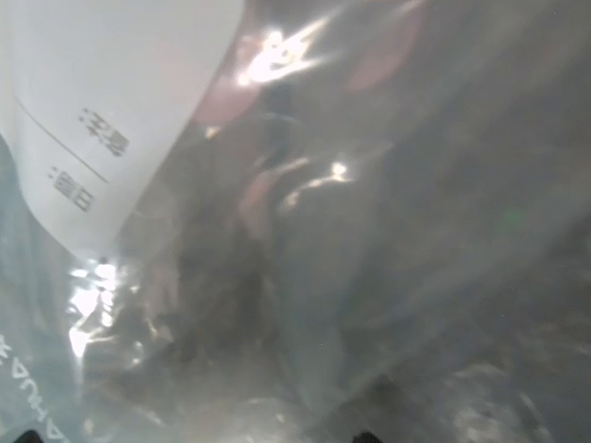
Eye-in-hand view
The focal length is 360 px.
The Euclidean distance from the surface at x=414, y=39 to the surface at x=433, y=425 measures 104 millimeters.
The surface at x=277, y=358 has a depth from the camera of 118 millimeters.
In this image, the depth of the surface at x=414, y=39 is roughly 112 millimeters.
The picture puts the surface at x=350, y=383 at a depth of 118 millimeters.
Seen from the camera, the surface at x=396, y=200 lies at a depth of 116 millimeters.
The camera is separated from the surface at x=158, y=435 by 118 millimeters.
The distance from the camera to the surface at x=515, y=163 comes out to 115 millimeters.
